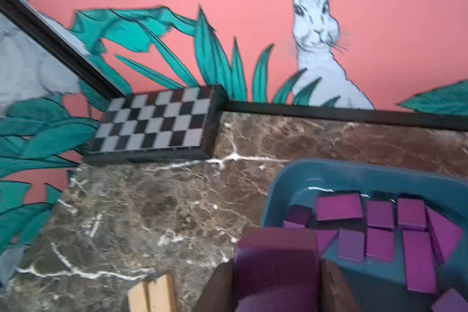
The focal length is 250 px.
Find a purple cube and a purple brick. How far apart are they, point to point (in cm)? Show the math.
Purple cube: at (453, 309), depth ≈ 24.4 cm
Purple brick: at (417, 245), depth ≈ 29.2 cm
Offset across the image ≈ 3.9 cm
Depth offset = 29.2 - 24.4 = 4.8 cm
Total distance = √(offset across the image² + depth offset²) = √(3.9² + 4.8²) = 6.2 cm
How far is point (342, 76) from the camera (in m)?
0.397
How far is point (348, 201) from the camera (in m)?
0.338
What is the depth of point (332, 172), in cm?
33.4
